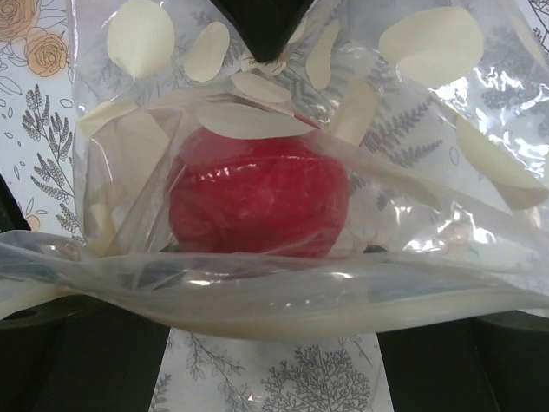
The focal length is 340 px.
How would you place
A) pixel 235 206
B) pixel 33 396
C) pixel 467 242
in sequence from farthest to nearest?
pixel 467 242 > pixel 235 206 > pixel 33 396

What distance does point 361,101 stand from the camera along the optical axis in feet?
0.606

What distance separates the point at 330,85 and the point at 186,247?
11.6 cm

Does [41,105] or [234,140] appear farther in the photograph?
[41,105]

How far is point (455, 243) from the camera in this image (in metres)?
0.173

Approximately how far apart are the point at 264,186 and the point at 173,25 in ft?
0.415

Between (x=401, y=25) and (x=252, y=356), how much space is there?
0.649 ft

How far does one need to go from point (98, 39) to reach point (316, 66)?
133 mm

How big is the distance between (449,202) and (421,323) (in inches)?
4.14

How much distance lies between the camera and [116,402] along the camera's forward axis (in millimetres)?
88

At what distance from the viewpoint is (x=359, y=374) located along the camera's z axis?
172mm

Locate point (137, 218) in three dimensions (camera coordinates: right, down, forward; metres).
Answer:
(-0.070, 0.006, 0.173)

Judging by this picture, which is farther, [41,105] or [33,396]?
[41,105]

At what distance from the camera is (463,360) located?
0.070 m

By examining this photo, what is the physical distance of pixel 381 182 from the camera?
181 millimetres

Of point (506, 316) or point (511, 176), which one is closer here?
point (506, 316)

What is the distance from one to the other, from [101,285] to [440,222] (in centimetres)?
15.7

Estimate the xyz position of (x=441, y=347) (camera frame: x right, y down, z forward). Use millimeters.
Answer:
(40, 33, 79)

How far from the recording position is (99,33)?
20.6 centimetres

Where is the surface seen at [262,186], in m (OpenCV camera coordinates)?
(-0.005, -0.008, 0.142)

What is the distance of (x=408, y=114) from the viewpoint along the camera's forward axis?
18.3 cm

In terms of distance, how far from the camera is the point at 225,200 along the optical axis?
14.1cm

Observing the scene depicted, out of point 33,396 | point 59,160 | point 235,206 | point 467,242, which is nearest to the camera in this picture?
point 33,396
